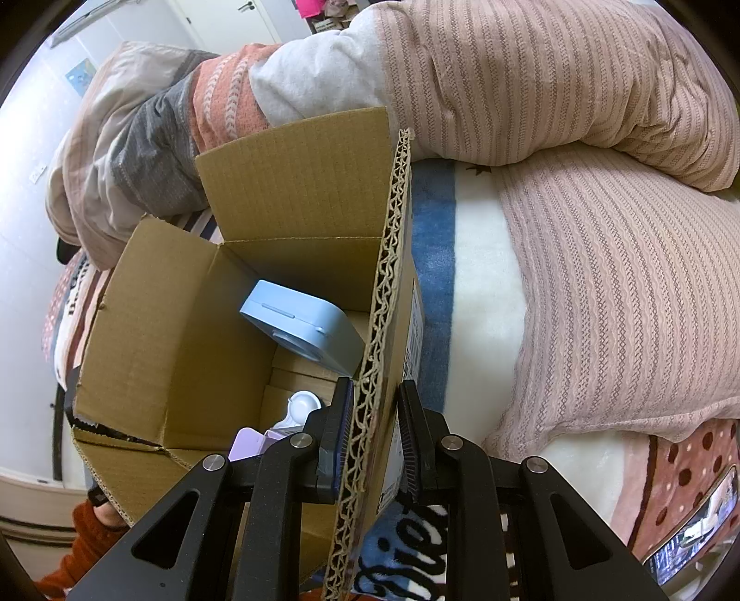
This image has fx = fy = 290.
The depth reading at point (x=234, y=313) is 0.207 m.
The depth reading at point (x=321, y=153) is 0.124 m.
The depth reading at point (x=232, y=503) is 0.061 m.
